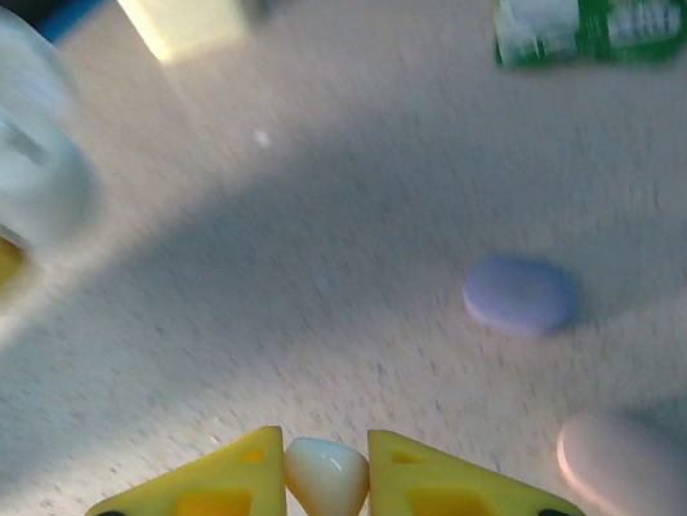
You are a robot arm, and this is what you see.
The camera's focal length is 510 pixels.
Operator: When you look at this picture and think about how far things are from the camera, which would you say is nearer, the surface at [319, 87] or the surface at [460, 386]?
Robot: The surface at [460, 386].
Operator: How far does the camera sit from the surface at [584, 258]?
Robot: 30.9 cm.
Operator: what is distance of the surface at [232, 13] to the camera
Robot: 47.0 cm.
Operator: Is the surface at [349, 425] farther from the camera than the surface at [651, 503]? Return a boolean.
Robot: True
